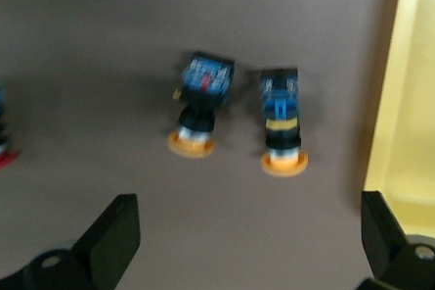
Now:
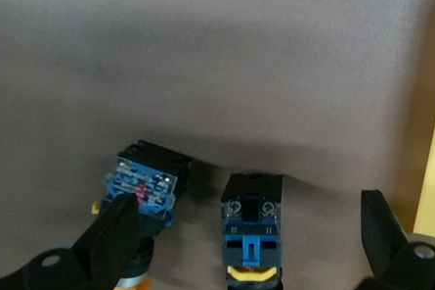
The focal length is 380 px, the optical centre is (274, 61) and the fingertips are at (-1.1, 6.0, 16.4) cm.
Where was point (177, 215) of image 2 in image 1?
[227, 99]
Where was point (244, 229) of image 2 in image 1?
[276, 97]
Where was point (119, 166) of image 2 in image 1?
[191, 64]
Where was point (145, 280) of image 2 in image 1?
[210, 140]
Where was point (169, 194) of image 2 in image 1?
[225, 80]
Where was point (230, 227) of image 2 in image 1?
[266, 97]
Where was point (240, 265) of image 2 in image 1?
[274, 120]
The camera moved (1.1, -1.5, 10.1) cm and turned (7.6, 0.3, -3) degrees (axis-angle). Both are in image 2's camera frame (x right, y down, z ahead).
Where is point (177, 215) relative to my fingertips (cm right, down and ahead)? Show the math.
In image 1: (227, 99)
Lens distortion: small
Corrected for the turn = (227, 99) rotated by (-7.6, -0.3, 3) degrees = (221, 148)
Shift in y = 148 - 215 = -67 px
Pixels from centre = 148 - 61 = 87 px
Depth = (focal length * move down - pixels from centre * move ahead) / shift = (380 * (-1.5) - 87 * 10.1) / (-67) = (-570 - 878.7) / (-67) = -1448.7 / (-67) = 21.6 cm
Right of the camera = (x - centre x) * depth / focal length = (177 - 274) * 21.6 / 380 = -5.5 cm
Down from the camera = (y - centre y) * depth / focal length = (215 - 61) * 21.6 / 380 = 8.8 cm
Offset = (right, down, depth) - fingertips = (-5.5, 8.8, 21.6) - (-1.1, 6.0, 16.4) = (-4.4, 2.8, 5.2) cm
Between the fingers? no
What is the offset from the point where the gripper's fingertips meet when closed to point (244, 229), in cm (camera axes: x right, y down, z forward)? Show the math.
In image 1: (276, 97)
Lens distortion: small
Corrected for the turn = (276, 97) rotated by (-7.6, -0.3, 3) degrees = (271, 149)
Shift in y = 149 - 229 = -80 px
Pixels from centre = 149 - 61 = 88 px
Depth = (focal length * move down - pixels from centre * move ahead) / shift = (380 * (-1.5) - 88 * 10.1) / (-80) = (-570 - 888.8) / (-80) = -1458.8 / (-80) = 18.2 cm
Right of the camera = (x - centre x) * depth / focal length = (244 - 274) * 18.2 / 380 = -1.4 cm
Down from the camera = (y - centre y) * depth / focal length = (229 - 61) * 18.2 / 380 = 8.0 cm
Offset = (right, down, depth) - fingertips = (-1.4, 8.0, 18.2) - (-1.1, 6.0, 16.4) = (-0.3, 2.0, 1.8) cm
Between the fingers? no
